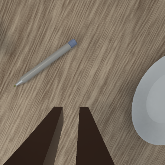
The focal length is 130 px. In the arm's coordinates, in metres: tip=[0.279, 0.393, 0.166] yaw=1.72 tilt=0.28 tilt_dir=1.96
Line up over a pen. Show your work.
Pen: pixel (46, 62)
Going straight down, the gripper lands at: (59, 80)
Error right in the image ≈ -0.019 m
Error up in the image ≈ 0.032 m
Image right, in the arm's axes = (cos(yaw), sin(yaw)) = (cos(1.72), sin(1.72)) = (-0.149, 0.989)
Image up, in the arm's axes = (-sin(yaw), cos(yaw)) = (-0.989, -0.149)
Move = error right × image right + error up × image up = -0.019 × (-0.149, 0.989) + 0.032 × (-0.989, -0.149) = (-0.029, -0.024) m
Target = tip + move = (0.279, 0.393) + (-0.029, -0.024) = (0.250, 0.369) m
Distance to move = √((-0.029)² + (-0.024)²) = 0.038 m
Already lined up (within 0.02 m)? 0.038 ≥ 0.02, so no
